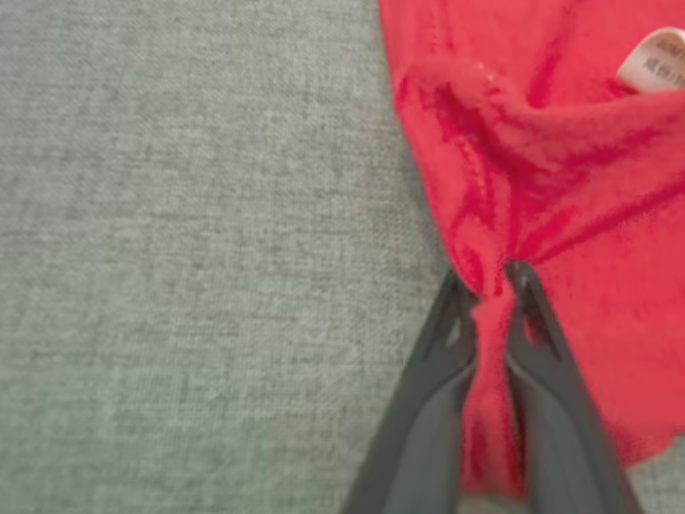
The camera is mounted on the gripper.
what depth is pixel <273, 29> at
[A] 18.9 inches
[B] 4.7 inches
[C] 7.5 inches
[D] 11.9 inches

B

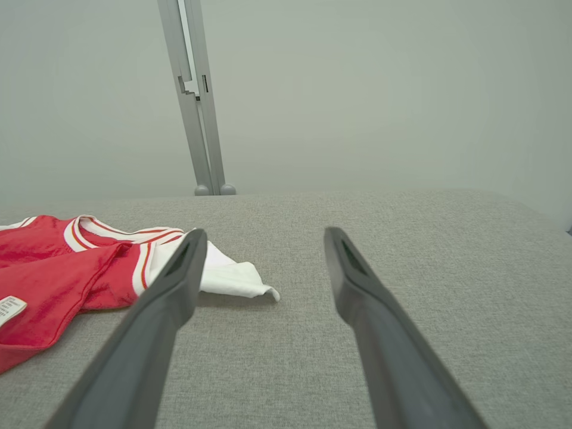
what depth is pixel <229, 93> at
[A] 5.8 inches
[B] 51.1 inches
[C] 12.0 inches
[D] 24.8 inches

D

